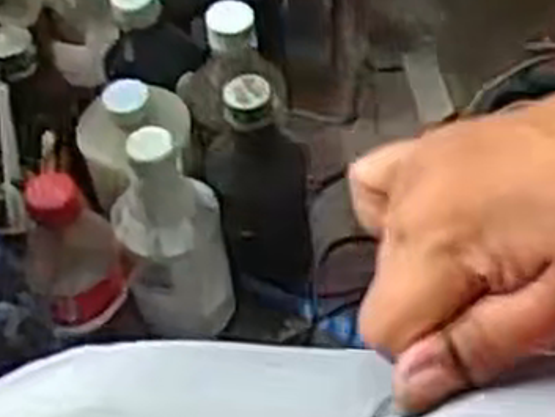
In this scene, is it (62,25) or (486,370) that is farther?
(62,25)

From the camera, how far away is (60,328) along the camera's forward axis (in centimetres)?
77.4

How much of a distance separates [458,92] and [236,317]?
30.6 centimetres

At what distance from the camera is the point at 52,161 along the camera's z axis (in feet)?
2.574

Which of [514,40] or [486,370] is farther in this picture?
[514,40]

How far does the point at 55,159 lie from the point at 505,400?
1.640 feet

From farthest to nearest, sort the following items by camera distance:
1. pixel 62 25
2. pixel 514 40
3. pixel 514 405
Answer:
pixel 514 40, pixel 62 25, pixel 514 405

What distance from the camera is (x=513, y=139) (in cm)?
35.0

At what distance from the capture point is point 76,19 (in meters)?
0.926

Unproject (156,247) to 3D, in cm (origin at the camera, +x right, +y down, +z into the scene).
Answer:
(-7.4, 2.4, 76.7)

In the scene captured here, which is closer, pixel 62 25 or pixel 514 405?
pixel 514 405

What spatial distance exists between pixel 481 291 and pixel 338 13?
668mm

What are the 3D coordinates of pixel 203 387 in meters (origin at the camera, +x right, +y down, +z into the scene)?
(-0.021, 0.053, 0.364)

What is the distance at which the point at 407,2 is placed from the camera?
1.044 metres

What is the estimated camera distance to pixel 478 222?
33.3cm

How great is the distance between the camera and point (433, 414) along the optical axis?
33.3 cm

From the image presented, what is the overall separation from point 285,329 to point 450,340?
0.515 m

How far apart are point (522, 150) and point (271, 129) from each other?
1.486ft

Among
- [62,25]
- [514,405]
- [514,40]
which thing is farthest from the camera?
[514,40]

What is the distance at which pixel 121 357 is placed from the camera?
15.42 inches

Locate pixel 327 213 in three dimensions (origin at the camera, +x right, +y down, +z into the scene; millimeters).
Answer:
(39, 4, 928)

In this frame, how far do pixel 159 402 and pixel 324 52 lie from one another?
2.175 ft

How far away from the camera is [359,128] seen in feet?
3.154
